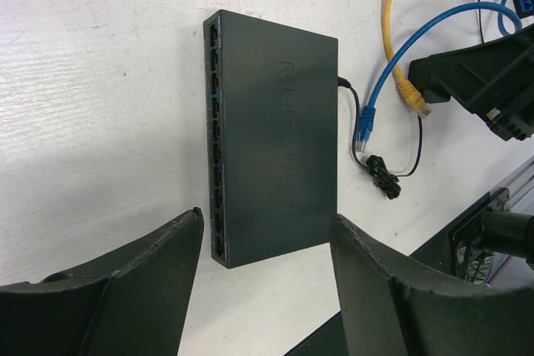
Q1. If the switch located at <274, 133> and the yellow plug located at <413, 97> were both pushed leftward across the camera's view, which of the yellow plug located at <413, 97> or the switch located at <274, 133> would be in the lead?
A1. The switch

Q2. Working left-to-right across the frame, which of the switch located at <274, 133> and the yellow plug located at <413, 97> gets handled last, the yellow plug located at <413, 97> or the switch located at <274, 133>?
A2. The yellow plug

